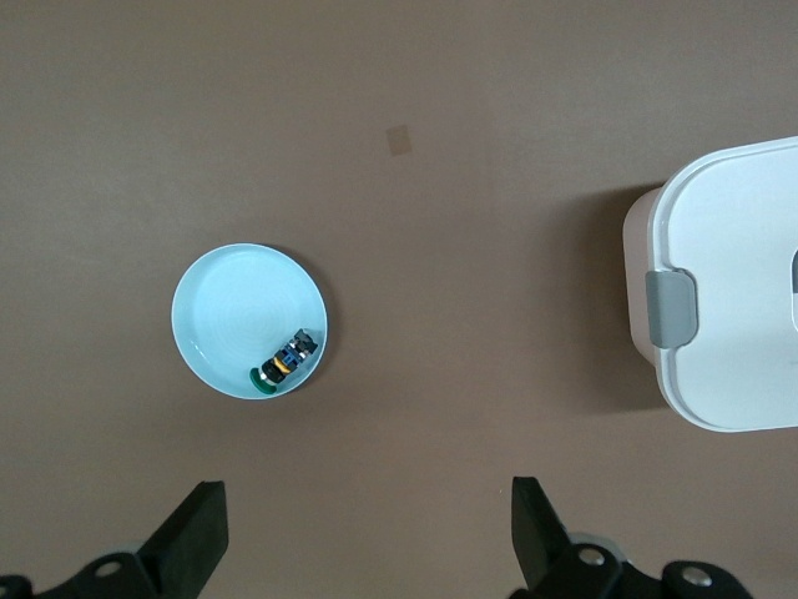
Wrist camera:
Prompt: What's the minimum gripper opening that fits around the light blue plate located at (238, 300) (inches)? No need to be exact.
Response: About 7 in.

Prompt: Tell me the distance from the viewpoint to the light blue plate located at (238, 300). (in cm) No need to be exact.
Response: About 57 cm.

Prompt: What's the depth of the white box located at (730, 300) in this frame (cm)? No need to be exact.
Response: About 39 cm.

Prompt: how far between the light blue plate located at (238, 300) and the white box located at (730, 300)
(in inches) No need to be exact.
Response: About 19 in.

